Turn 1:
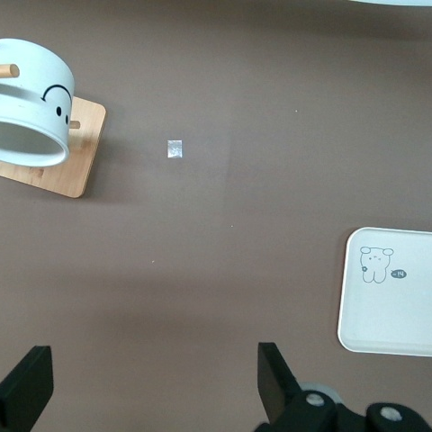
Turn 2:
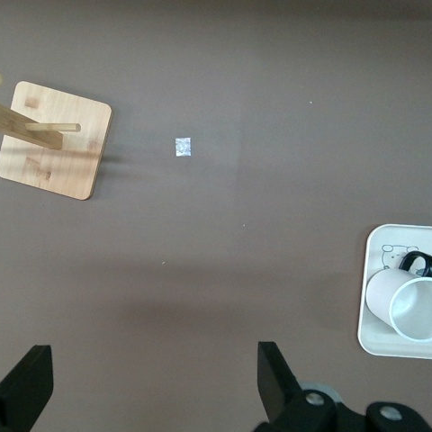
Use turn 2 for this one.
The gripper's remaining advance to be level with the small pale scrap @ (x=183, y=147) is 0.418 meters.
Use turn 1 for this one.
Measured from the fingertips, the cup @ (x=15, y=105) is 0.237 meters away.
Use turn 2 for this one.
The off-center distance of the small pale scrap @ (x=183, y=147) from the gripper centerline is 0.016 meters to the right.
